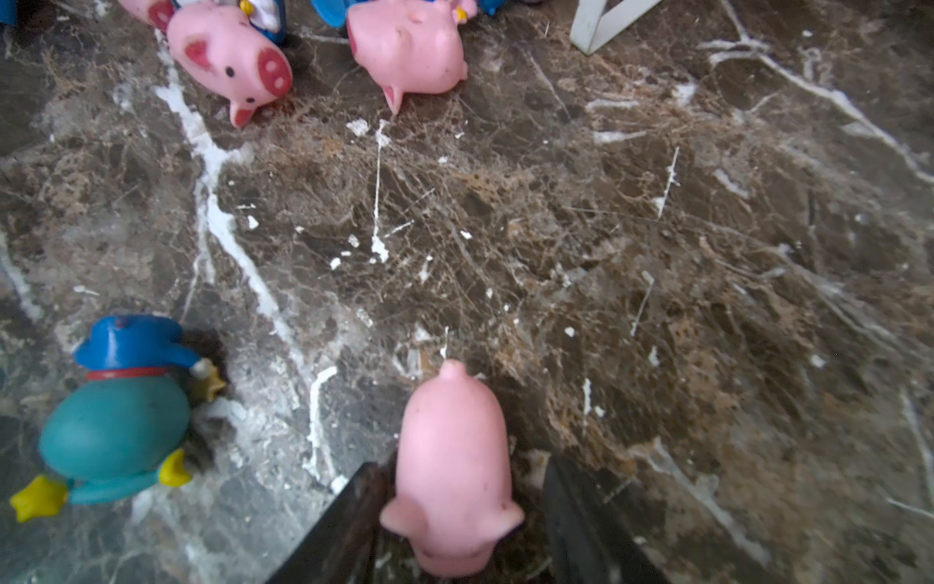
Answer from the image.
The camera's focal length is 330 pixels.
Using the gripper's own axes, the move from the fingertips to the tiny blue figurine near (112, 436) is 9.4 centimetres left, 1.7 centimetres up and 0.3 centimetres back.
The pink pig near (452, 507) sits 1.8 centimetres from the gripper's fingertips.
